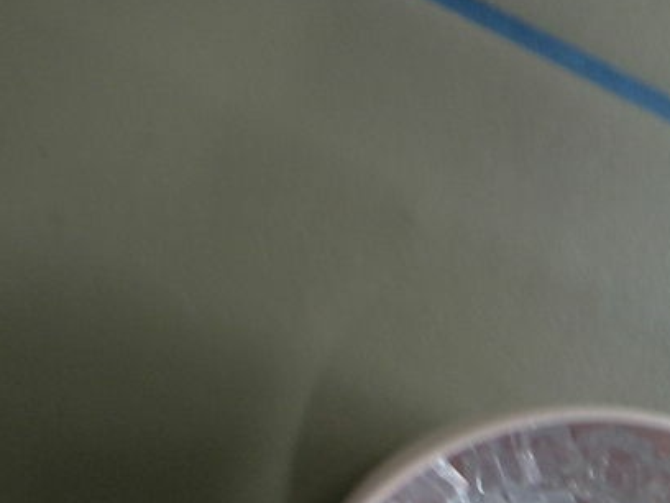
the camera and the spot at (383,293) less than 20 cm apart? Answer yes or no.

no

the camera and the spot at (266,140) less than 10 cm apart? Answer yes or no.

no

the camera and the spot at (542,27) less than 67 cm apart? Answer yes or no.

yes

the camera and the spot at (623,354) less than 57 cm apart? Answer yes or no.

yes

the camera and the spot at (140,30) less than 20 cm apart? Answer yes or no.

no

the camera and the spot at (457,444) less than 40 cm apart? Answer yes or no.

yes

